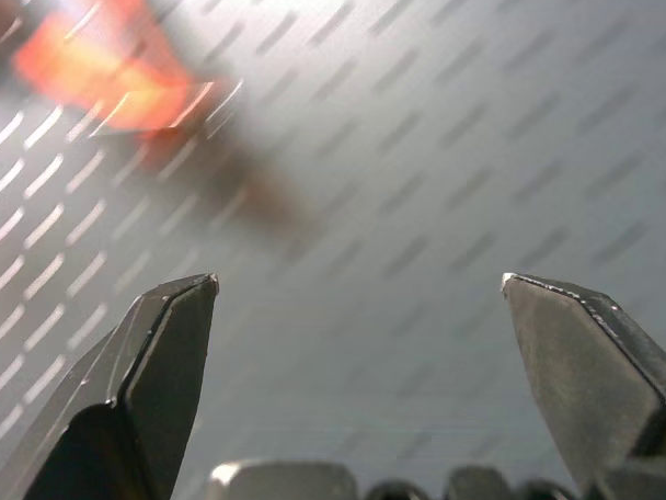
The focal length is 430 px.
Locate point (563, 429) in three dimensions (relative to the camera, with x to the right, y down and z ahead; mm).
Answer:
(45, 35, 83)

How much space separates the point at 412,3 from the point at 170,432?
0.196 metres

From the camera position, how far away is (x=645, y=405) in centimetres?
6.3

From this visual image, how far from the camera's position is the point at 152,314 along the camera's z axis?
0.248ft

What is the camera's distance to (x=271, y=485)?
55mm

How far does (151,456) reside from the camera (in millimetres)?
66

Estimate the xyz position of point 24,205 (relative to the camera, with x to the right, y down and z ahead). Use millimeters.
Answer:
(-153, -22, 209)

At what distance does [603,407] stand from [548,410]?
0.059 feet

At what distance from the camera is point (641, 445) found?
6.5 cm

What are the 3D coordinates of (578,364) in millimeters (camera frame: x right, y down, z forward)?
(45, 21, 79)

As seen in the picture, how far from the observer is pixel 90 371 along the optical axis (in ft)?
0.210

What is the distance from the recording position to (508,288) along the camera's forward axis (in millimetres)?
107

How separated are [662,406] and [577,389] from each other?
0.72 inches

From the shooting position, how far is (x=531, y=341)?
0.095 m

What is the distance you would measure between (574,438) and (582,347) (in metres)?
0.018

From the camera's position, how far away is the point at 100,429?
0.195 ft
